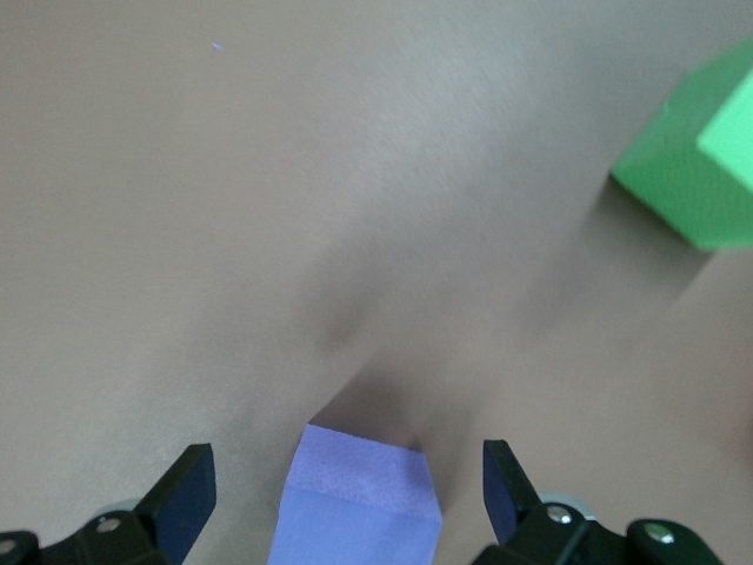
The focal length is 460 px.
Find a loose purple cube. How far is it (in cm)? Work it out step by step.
Location: (355, 512)
Opposite edges: (282, 491), (441, 528)
Size in pixels = √((441 - 282)² + (528 - 491)²) = 163 px
Actual size ≈ 6.1 cm
Distance = focal length · actual size / size in pixels = 460 · 6.1 / 163 = 17.2 cm
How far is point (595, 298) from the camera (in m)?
0.22
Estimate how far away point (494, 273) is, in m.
0.22
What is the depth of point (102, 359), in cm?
21.9
